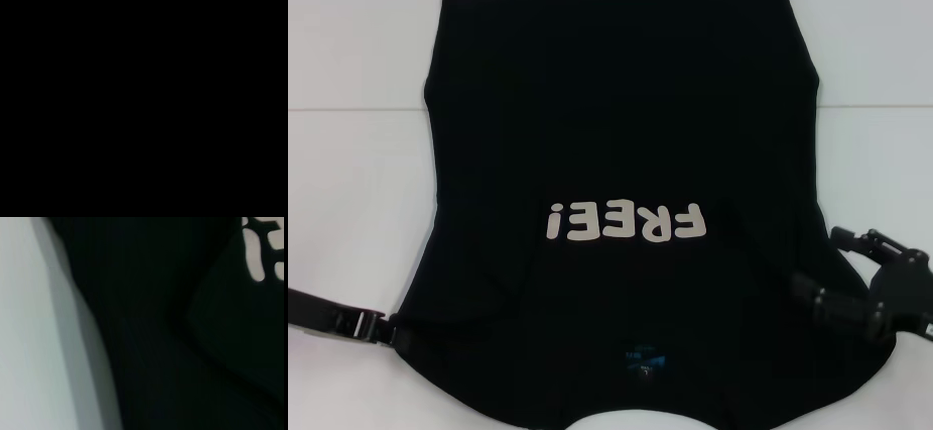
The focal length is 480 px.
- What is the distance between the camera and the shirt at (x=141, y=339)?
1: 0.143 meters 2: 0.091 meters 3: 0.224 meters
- 3
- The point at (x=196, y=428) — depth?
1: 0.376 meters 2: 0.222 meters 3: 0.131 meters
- 2
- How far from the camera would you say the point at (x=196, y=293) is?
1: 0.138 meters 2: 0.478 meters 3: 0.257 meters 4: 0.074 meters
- 3
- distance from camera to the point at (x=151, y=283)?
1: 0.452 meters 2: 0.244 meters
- 2
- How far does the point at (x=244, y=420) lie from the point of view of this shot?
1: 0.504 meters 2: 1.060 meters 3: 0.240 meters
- 3
